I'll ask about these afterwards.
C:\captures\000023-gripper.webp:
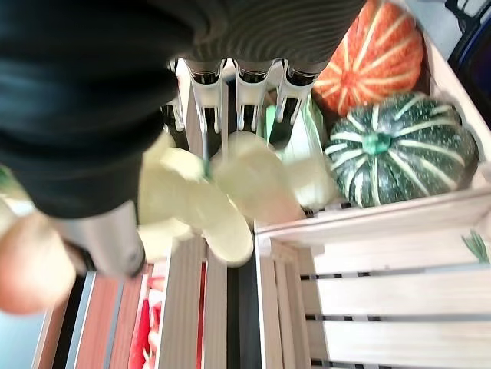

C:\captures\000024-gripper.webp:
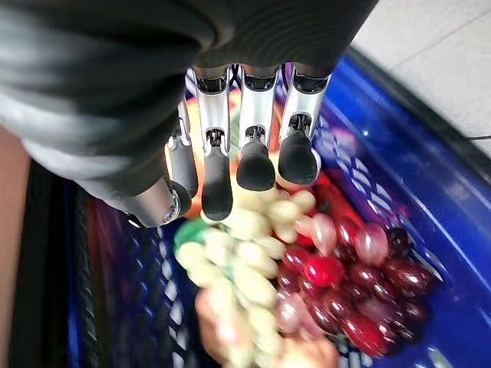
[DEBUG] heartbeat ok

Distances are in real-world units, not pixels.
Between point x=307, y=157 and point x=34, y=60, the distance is 10 centimeters.
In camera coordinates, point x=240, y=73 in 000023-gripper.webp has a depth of 14 centimeters.
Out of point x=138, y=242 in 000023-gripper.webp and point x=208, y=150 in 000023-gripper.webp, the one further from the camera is point x=208, y=150 in 000023-gripper.webp.
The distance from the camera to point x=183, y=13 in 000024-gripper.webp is 5 centimeters.
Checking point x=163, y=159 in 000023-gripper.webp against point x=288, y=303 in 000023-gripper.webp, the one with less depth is point x=163, y=159 in 000023-gripper.webp.
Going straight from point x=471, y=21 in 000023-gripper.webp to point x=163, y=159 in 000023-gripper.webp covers 64 centimeters.
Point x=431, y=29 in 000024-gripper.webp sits 56 centimeters from the camera.
